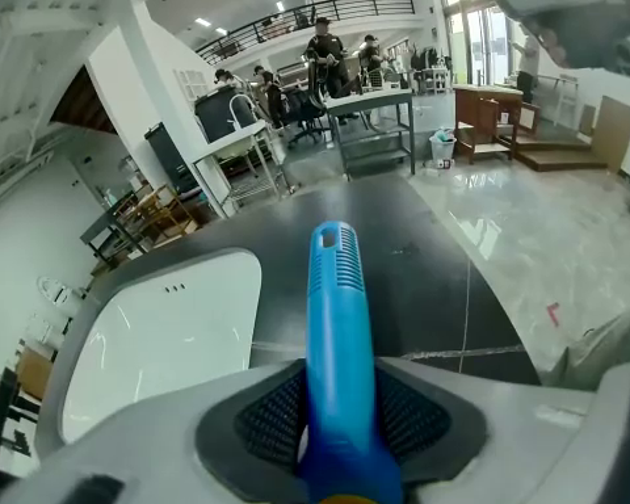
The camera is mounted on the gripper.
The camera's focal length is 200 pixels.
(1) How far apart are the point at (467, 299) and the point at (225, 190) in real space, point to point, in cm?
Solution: 253
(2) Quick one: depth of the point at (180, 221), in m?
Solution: 2.38
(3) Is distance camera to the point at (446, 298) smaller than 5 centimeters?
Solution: no
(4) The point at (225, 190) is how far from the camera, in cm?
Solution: 223
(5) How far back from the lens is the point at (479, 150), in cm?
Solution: 163
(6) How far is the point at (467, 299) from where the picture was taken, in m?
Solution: 0.11
